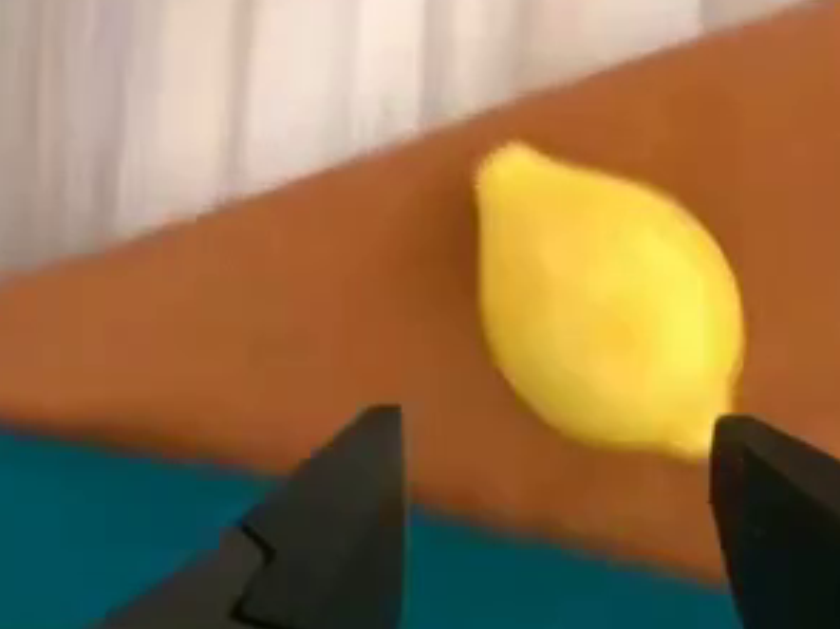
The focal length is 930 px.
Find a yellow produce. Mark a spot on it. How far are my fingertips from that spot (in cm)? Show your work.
Where the fingertips would meet: pixel (552, 455), depth ≈ 10.9 cm
Yellow produce: pixel (613, 303), depth ≈ 15.8 cm
Forward = object depth − fingertip depth = 15.8 − 10.9 = 4.9 cm
Right of the fingertips ≈ 1.5 cm
Down from the fingertips ≈ -1.8 cm
Total distance = √(forward² + right² + down²) = √(4.9² + 1.5² + (-1.8)²) = 5.4 cm
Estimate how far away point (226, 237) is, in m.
0.183
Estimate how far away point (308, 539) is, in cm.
7.3
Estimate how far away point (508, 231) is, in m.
0.166
